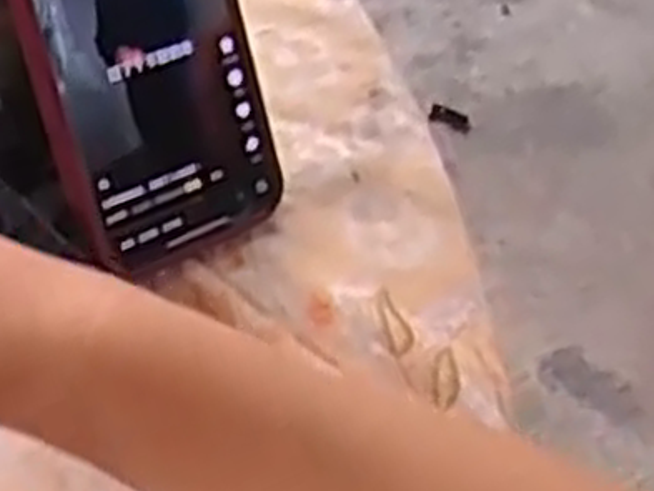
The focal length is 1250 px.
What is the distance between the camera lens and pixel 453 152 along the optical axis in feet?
4.913

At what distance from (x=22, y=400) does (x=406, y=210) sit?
0.689ft

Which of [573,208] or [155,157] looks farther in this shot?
[573,208]

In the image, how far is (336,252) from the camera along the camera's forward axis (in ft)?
1.409

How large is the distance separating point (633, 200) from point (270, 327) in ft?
3.580

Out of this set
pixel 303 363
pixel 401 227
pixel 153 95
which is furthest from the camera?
pixel 401 227

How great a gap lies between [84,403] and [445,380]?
156 mm

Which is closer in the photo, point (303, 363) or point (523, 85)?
point (303, 363)

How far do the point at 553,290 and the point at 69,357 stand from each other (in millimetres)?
1149

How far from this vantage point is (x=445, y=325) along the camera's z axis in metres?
0.418

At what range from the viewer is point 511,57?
4.955 feet

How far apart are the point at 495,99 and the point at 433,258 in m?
1.086

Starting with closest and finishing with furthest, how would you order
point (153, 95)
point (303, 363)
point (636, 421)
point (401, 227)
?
1. point (303, 363)
2. point (153, 95)
3. point (401, 227)
4. point (636, 421)

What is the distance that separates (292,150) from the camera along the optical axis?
18.04 inches

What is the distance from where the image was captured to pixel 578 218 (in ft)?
4.717

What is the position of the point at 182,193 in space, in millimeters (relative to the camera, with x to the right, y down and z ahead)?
(-48, -17, 408)

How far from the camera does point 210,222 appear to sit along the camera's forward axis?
417mm

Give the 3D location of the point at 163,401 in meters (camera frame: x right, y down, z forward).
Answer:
(-0.036, 0.034, 0.273)

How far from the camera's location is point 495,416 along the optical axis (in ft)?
1.299

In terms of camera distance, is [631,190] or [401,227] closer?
[401,227]

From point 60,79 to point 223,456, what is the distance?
14.9cm

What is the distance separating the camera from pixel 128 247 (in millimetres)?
400

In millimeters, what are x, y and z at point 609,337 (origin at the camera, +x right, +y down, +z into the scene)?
(289, 93, 1346)
